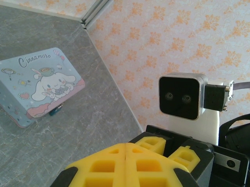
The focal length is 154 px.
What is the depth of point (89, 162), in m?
0.067
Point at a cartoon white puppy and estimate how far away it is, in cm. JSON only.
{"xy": [50, 83], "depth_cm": 34.4}
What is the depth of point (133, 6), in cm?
62.7
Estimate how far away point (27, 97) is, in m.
0.294
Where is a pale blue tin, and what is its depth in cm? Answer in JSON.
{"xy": [23, 111], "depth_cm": 28.9}
